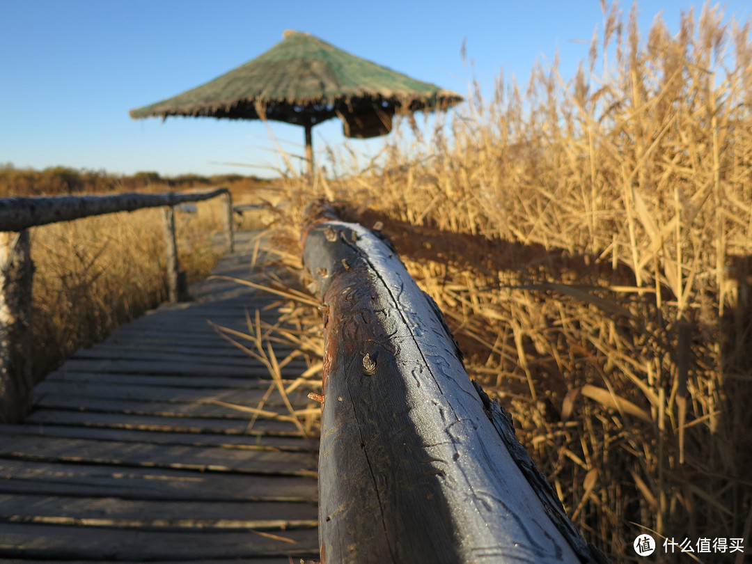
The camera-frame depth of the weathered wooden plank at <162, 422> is two hundred twenty-eight centimetres.
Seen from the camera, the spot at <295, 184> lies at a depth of two hundred seventy-one centimetres.
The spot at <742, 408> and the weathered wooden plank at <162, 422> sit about two hundred five centimetres from each other.
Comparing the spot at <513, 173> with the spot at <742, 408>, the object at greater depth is the spot at <513, 173>.
